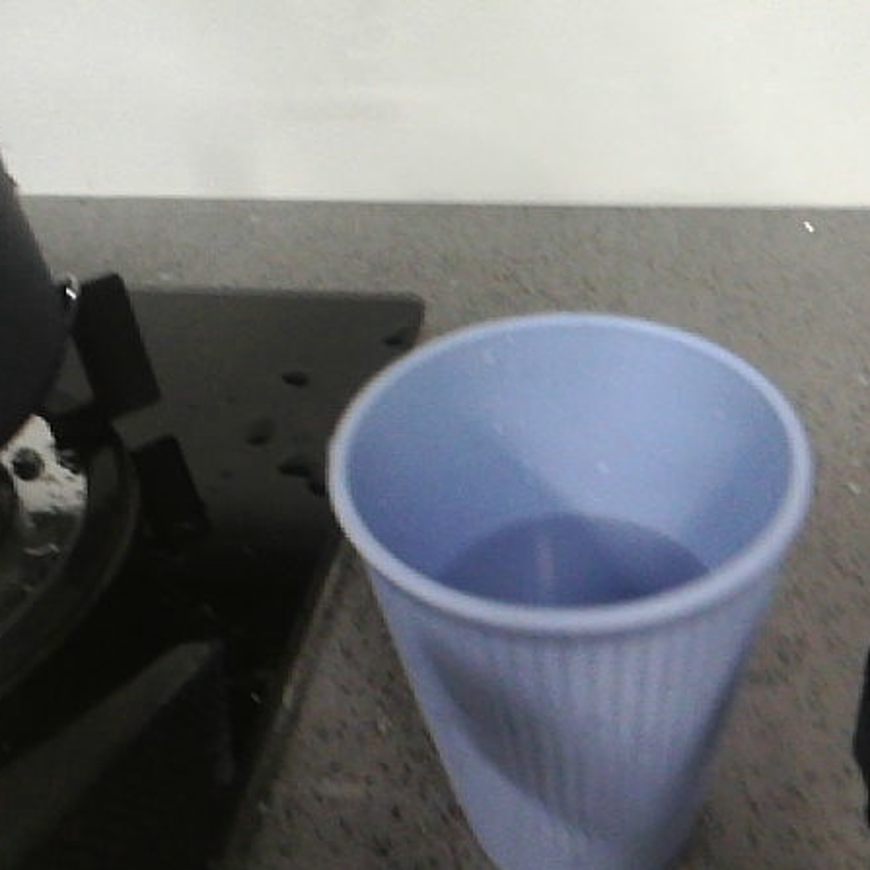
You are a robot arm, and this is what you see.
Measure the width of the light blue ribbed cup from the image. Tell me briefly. About 7.7 centimetres across.
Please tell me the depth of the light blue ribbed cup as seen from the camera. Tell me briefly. About 22.0 centimetres from the camera.
